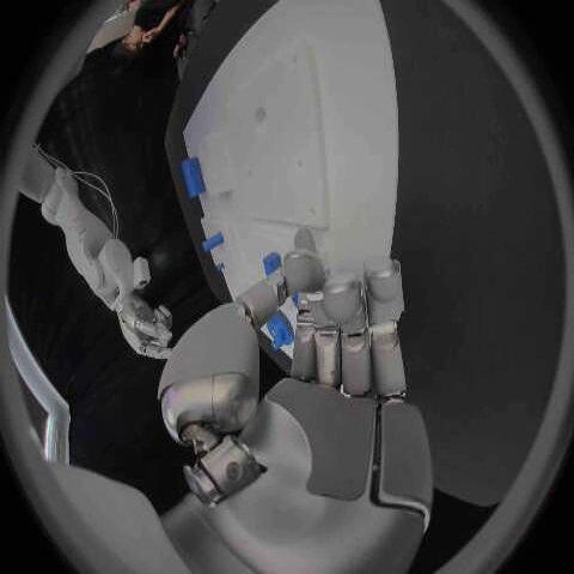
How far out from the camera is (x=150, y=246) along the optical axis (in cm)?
54.5

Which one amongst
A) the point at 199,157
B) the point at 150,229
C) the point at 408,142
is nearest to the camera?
the point at 408,142

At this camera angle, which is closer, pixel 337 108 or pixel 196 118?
pixel 337 108

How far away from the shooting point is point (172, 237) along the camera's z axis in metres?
0.610

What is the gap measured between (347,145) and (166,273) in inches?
33.60

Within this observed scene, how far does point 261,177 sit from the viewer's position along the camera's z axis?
0.142m

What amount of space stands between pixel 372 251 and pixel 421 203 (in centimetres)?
4.3

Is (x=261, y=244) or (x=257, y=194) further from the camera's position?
(x=261, y=244)

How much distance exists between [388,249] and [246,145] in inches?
5.76

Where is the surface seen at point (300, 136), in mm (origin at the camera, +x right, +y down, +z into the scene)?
(8, -84, 95)

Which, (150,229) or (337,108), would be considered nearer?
(337,108)

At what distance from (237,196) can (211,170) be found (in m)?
0.055

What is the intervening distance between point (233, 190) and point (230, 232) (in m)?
0.067

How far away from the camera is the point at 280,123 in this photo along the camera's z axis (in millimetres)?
99

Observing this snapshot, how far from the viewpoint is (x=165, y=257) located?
24.44 inches

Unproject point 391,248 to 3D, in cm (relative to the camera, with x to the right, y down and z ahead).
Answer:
(7.0, -2.1, 9.7)

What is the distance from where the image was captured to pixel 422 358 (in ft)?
0.356

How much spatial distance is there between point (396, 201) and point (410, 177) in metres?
0.015

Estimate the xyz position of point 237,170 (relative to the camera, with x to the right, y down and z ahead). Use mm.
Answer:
(-60, -107, 163)

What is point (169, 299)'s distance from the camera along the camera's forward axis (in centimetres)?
72.1

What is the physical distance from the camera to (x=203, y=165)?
0.649 ft

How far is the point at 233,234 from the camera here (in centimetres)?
24.3

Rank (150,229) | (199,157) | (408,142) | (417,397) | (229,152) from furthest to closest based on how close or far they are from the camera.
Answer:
1. (150,229)
2. (199,157)
3. (229,152)
4. (417,397)
5. (408,142)
